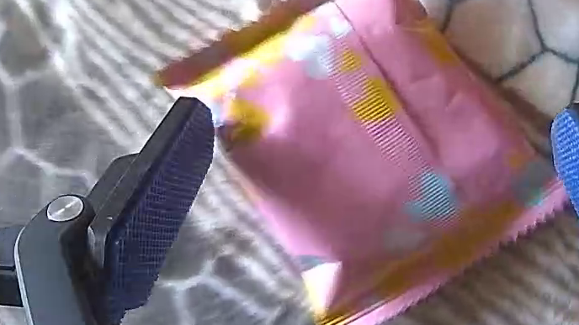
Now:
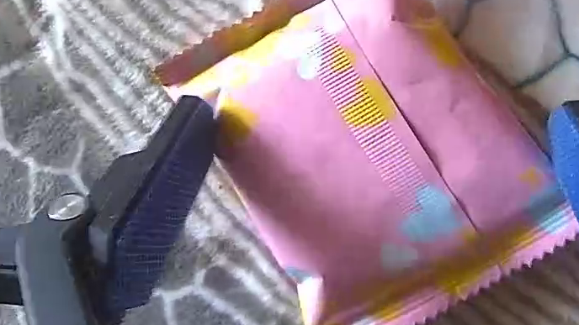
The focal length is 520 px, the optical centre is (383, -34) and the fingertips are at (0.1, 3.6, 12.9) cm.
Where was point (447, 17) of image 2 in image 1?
[434, 17]
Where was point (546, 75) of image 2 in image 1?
[525, 68]
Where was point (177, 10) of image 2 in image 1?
[180, 18]
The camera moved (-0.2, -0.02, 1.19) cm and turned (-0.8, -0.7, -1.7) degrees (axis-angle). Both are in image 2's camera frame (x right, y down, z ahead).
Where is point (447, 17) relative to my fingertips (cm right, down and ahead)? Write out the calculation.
In image 1: (434, 17)
Lens distortion: small
Without the rotation = (434, 17) rotated by (0.8, 0.7, 1.7) degrees = (439, 11)
Disparity in x = 439 - 447 = -8 px, too small to triangulate
Depth: about 14.0 cm
Right of the camera = (x - centre x) * depth / focal length = (447 - 383) * 14.0 / 520 = 1.7 cm
Down from the camera = (y - centre y) * depth / focal length = (17 - (-34)) * 14.0 / 520 = 1.4 cm
From the fingertips = (right, down, depth) - fingertips = (1.7, 1.4, 14.0) - (0.1, 3.6, 12.9) = (1.6, -2.2, 1.1) cm
Between the fingers? no
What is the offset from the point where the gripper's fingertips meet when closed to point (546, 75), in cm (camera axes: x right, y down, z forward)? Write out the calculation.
In image 1: (525, 68)
Lens distortion: too large to triangulate
Depth: about 13.7 cm
Right of the camera: about 4.5 cm
Down from the camera: about 3.0 cm
From the fingertips = (right, down, depth) - fingertips = (4.5, 3.0, 13.7) - (0.1, 3.6, 12.9) = (4.4, -0.6, 0.8) cm
Between the fingers? maybe
